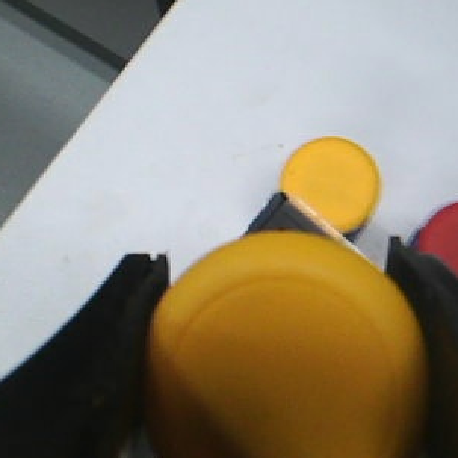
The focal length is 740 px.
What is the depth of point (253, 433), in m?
0.097
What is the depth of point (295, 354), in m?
0.099
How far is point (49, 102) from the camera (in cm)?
119.2
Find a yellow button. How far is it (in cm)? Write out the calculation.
Position in the image: (331, 174)
Endpoints: (296, 150), (375, 206)
Apparent size = sqrt((375 - 296)^2 + (206 - 150)^2) = 97 px
True size ≈ 3.6 cm
Depth = focal length * true size / apparent size = 740 * 3.6 / 97 = 27.5 cm
